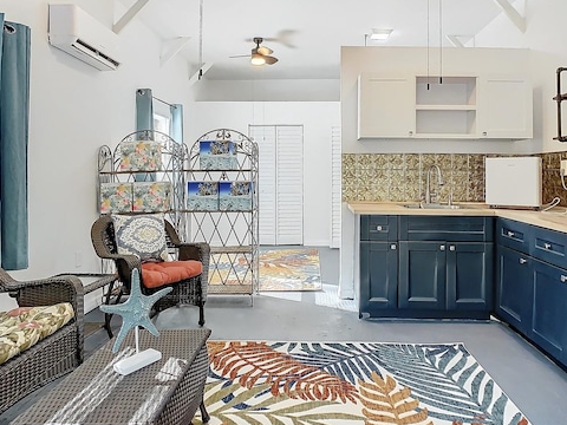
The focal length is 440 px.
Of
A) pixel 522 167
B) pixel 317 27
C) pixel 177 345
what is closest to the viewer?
pixel 177 345

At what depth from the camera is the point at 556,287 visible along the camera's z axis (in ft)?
8.40

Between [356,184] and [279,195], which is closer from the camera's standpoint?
[356,184]

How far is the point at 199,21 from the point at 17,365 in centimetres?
404

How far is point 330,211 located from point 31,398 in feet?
16.8

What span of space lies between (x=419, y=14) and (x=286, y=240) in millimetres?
3918

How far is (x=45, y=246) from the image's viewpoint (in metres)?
3.39

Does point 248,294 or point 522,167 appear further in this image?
point 248,294

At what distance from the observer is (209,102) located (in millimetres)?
7193

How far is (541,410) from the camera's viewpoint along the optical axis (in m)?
2.20

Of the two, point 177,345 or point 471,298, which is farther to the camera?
point 471,298

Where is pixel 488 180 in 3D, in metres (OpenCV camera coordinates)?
(1.75, -0.28, 3.69)

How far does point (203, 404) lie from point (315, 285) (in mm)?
2645

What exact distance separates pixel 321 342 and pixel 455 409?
107 centimetres

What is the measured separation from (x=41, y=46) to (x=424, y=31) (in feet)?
12.9

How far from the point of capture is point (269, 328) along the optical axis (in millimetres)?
3437

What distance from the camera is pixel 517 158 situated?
3.41 meters

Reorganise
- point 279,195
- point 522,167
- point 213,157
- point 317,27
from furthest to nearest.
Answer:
point 279,195 → point 317,27 → point 213,157 → point 522,167

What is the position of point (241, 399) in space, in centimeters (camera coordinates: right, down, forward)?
(-21, 96, 238)

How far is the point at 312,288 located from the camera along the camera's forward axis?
15.0 feet

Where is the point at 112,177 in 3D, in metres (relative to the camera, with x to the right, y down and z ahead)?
(-1.60, -0.34, 4.26)

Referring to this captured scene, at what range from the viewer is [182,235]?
4405 millimetres

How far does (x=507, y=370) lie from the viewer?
8.69 ft
